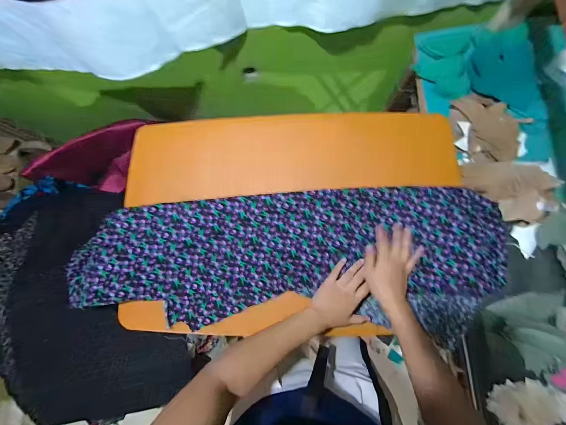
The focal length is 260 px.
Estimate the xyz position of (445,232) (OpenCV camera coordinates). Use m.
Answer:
(0.328, 0.040, 0.522)

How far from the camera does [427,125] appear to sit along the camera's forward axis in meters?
0.659

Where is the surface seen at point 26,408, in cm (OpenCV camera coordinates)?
(-69.7, 53.2, 70.1)

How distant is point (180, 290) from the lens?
1.773ft

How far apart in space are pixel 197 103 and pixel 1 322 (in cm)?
92.0

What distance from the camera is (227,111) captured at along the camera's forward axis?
109.2 cm

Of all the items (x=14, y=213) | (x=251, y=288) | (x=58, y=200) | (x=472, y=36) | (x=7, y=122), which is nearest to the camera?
(x=251, y=288)

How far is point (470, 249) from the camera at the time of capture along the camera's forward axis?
502 millimetres

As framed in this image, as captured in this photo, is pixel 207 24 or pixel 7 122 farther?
pixel 7 122

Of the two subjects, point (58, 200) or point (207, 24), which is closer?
point (207, 24)

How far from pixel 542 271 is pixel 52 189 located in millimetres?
1561

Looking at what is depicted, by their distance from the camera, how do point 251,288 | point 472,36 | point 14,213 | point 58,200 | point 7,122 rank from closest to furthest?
point 251,288 → point 472,36 → point 14,213 → point 58,200 → point 7,122

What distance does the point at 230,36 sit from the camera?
0.755 metres

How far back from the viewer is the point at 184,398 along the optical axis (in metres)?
0.290

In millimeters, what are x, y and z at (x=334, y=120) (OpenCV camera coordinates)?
(157, -278, 779)

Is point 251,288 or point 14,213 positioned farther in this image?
point 14,213

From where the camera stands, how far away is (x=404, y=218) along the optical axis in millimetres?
545

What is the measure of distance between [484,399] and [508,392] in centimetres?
5.3

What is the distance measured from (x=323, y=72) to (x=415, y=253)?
2.755 ft

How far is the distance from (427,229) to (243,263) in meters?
0.389

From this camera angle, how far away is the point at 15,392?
68.4 centimetres

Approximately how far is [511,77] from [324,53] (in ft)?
1.914

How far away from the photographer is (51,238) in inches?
32.48
